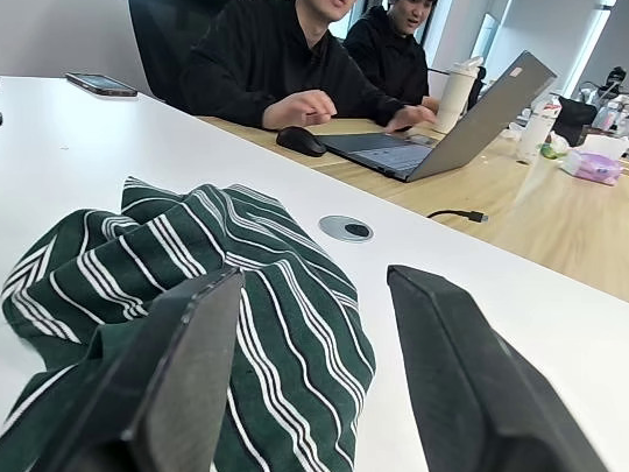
What's the range from the camera to the point at (316, 307), in centimeters? Digits only.
Answer:
19.8
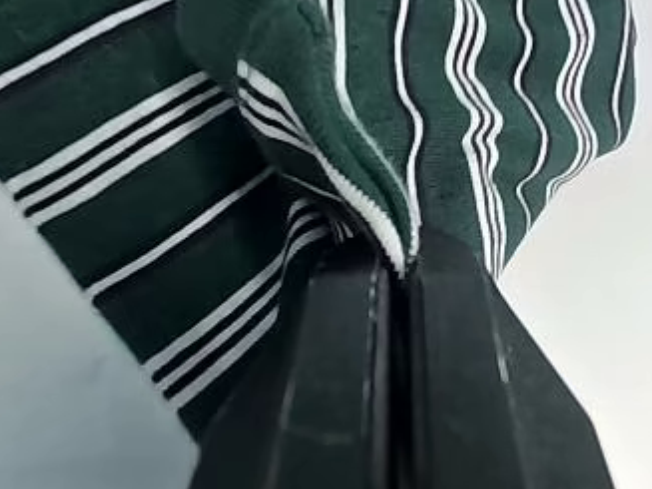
What's the range from the camera to the point at (479, 382), in centimeters? Digits only.
Answer:
6.1
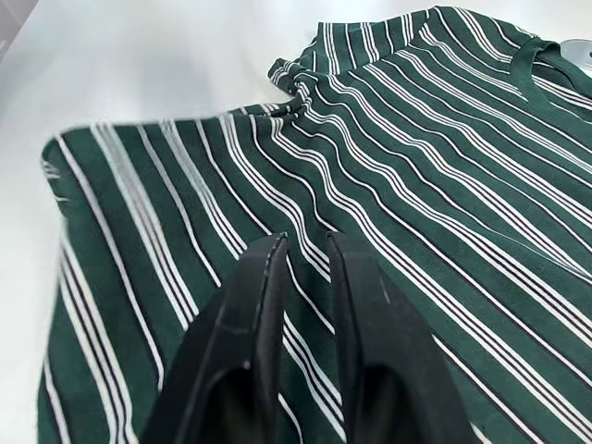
What's the range from the camera to the point at (540, 156), in centimeters? Digits only.
Answer:
18.7
